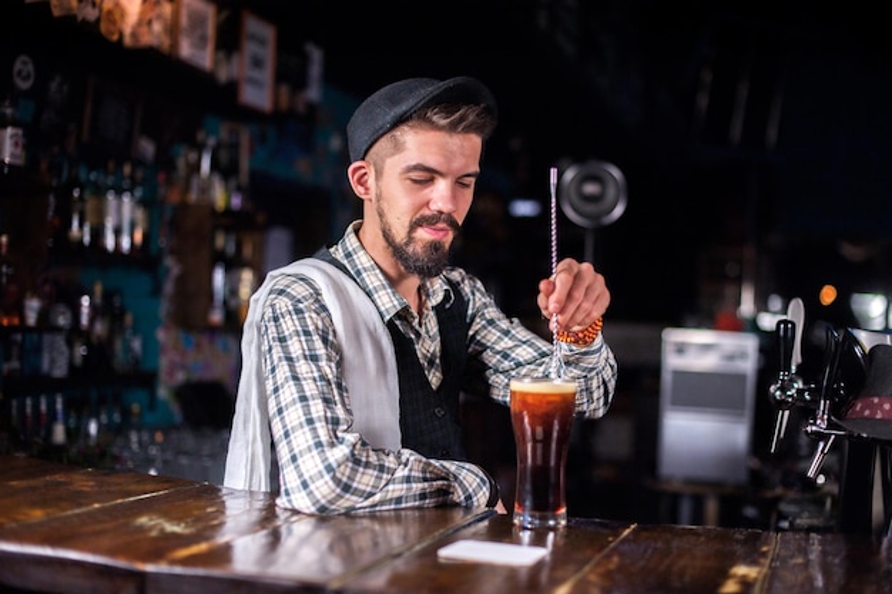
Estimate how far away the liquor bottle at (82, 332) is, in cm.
422.7
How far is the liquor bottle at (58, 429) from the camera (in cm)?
382.4
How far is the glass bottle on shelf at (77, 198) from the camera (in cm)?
413.3
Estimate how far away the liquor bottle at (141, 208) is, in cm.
458.2
